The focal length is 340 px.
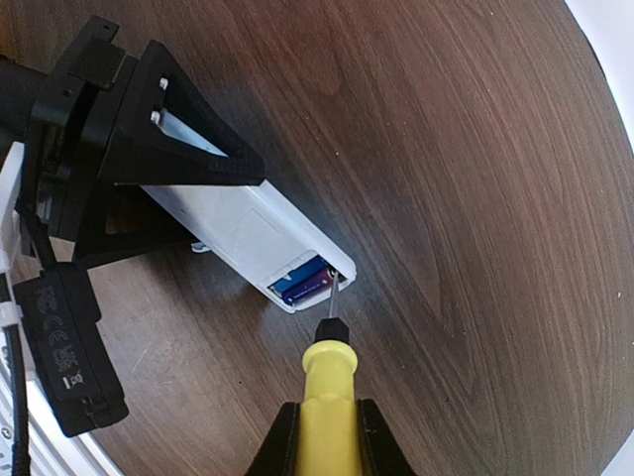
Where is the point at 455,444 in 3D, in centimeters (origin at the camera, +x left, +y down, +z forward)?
(-11.8, 18.5, 24.3)

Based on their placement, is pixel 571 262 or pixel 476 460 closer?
pixel 476 460

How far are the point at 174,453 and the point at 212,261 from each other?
0.467ft

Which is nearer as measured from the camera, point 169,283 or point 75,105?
point 75,105

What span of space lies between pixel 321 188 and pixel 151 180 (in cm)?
12.5

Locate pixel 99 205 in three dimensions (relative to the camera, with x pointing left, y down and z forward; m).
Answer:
(0.100, -0.014, 0.128)

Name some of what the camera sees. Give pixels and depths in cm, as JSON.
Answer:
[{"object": "outer battery", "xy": [315, 285], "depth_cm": 18.0}, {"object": "screwdriver", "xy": [328, 372], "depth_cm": 9.6}]

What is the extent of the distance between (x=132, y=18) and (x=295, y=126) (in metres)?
0.154

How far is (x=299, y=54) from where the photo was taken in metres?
0.215

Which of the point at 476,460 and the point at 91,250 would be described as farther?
the point at 476,460

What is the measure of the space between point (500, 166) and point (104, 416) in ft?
1.004

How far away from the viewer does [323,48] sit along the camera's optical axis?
0.220m

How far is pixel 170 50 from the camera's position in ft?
0.633

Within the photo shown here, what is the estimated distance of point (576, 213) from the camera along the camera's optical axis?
0.286 metres

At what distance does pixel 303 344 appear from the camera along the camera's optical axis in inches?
8.33

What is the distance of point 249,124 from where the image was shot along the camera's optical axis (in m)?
0.206

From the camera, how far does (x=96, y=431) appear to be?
6.82 inches

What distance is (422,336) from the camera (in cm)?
23.4
